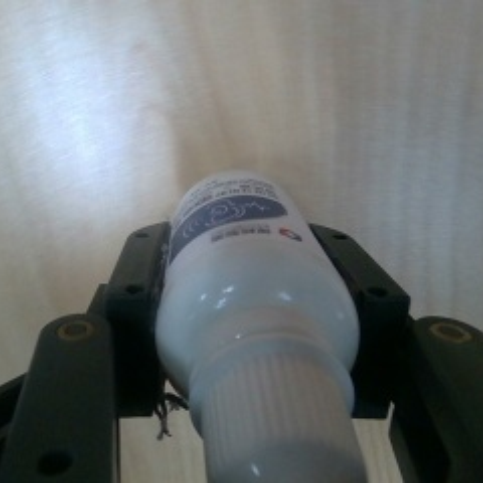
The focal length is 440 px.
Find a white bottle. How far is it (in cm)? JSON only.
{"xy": [256, 331], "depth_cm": 6.3}
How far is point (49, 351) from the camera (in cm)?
6.7
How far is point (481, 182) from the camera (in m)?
0.124
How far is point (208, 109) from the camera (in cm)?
11.9
